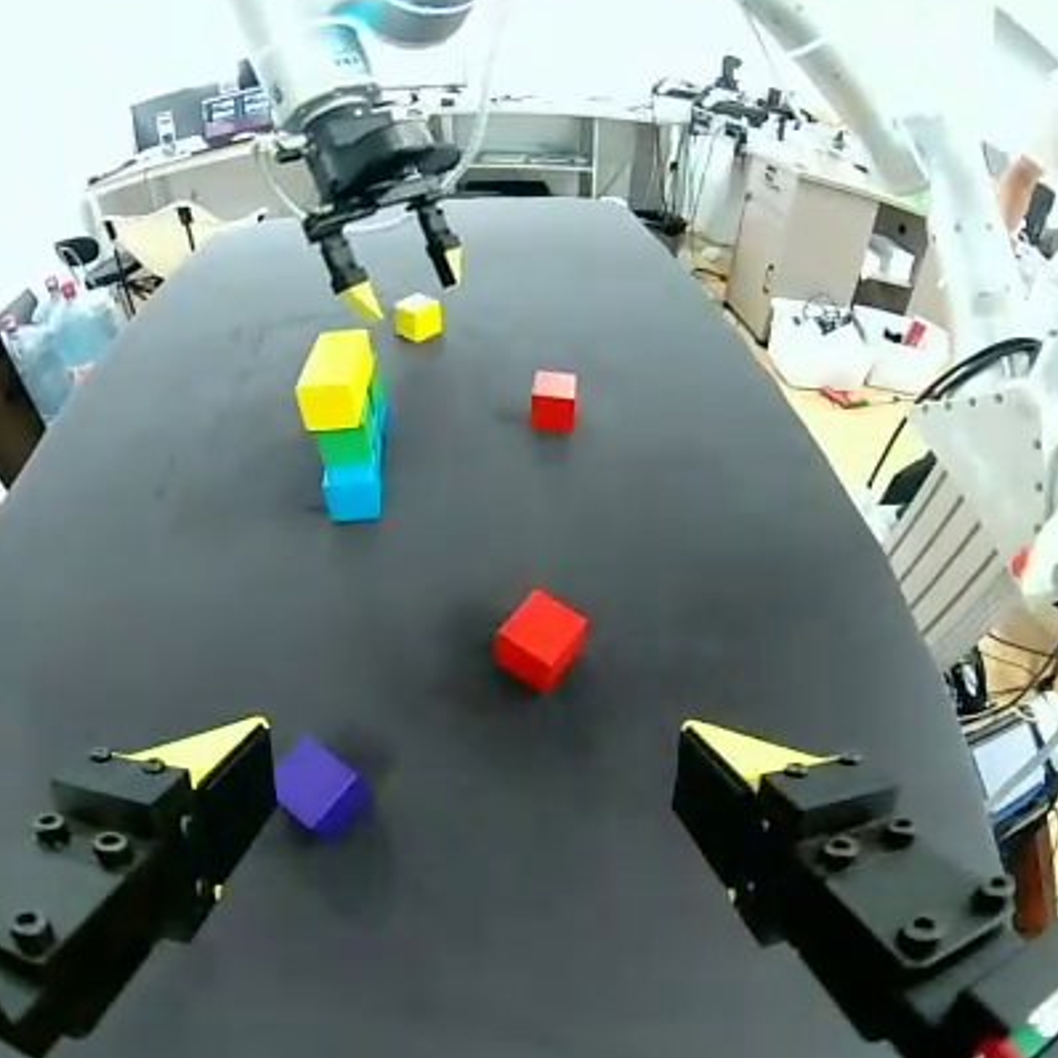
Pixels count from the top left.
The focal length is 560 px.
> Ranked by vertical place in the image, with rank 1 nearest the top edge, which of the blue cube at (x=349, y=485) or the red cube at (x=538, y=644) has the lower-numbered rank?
the blue cube
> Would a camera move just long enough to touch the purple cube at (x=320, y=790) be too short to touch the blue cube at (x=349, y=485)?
yes
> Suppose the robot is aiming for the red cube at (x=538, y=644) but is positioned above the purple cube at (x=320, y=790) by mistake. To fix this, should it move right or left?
right
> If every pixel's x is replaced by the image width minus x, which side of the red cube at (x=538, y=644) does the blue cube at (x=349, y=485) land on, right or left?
right
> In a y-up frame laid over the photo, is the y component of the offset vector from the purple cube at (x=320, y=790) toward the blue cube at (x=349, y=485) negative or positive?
positive
